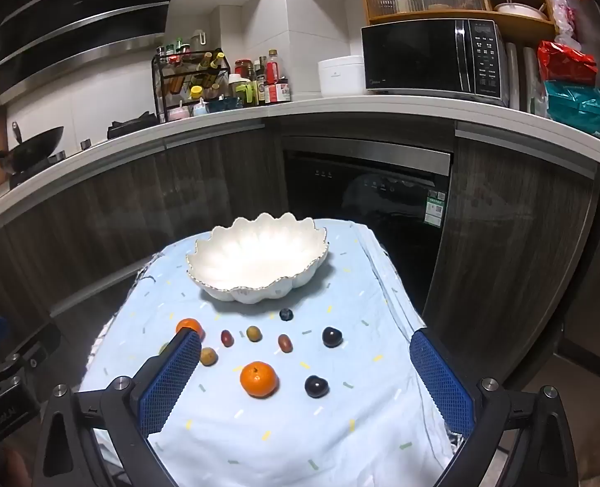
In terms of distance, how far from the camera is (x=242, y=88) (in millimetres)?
904

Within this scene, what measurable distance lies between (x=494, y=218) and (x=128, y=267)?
989 millimetres

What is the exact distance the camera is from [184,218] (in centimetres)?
76.6

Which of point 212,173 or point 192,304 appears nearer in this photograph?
point 192,304

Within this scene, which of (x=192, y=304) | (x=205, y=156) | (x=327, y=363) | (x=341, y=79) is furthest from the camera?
(x=341, y=79)

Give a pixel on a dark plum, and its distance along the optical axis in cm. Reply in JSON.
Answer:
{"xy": [316, 386], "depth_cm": 26.7}

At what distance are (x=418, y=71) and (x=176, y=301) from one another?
84.2 centimetres

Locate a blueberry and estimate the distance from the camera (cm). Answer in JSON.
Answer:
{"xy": [286, 314], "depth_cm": 39.6}

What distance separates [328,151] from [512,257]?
0.561m

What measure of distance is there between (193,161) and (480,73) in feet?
2.814

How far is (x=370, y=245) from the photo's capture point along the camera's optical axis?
55.6cm

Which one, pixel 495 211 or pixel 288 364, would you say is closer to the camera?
pixel 288 364

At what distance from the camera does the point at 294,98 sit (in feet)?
3.026

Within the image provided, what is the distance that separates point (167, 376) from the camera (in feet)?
0.234

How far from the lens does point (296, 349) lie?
0.344m

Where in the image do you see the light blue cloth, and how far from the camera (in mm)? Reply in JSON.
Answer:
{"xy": [260, 444], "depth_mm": 216}

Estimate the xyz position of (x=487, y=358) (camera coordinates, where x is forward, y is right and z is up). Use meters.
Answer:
(0.502, 0.511, -0.308)

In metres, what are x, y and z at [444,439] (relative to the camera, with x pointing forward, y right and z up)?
(0.173, 0.148, -0.200)

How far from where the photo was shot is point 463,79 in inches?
18.09

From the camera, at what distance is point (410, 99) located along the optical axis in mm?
425

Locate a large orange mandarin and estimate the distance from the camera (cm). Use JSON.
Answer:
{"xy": [259, 378], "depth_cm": 26.9}

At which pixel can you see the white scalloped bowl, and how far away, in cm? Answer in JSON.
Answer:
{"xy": [318, 237], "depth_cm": 52.3}
